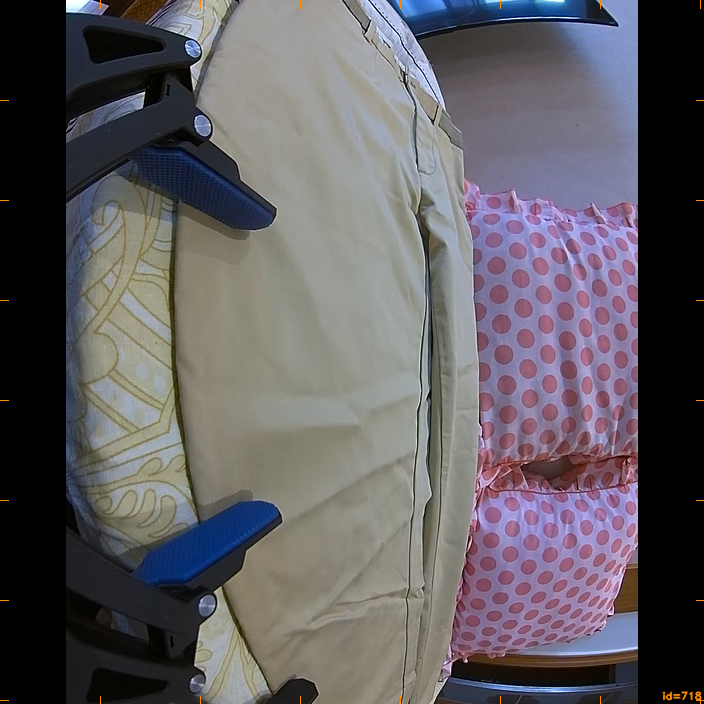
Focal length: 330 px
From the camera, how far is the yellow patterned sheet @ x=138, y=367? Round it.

8 cm.

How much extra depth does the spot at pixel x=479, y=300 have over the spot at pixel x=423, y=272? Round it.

19 cm.

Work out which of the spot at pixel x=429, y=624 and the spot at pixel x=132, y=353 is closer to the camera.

The spot at pixel x=132, y=353.

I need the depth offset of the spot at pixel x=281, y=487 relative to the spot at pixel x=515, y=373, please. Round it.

-31 cm.

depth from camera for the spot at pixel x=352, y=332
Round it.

17 cm.

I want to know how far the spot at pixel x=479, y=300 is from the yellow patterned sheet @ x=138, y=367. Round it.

45 cm.

